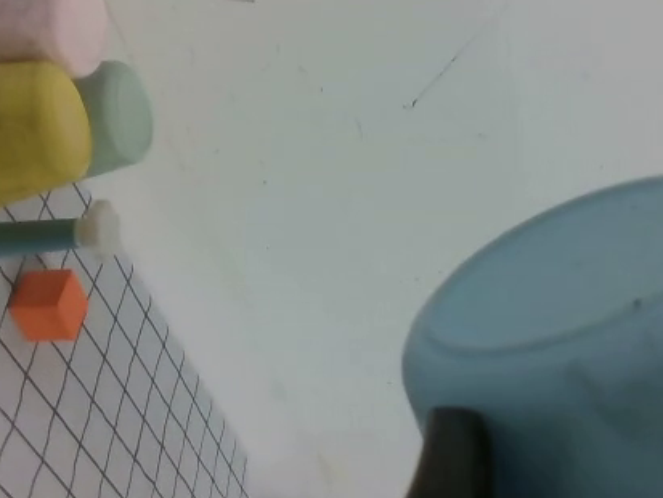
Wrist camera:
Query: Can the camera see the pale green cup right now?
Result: yes
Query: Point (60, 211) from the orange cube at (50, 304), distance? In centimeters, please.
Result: about 12.0 centimeters
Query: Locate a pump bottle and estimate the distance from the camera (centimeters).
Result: not in view
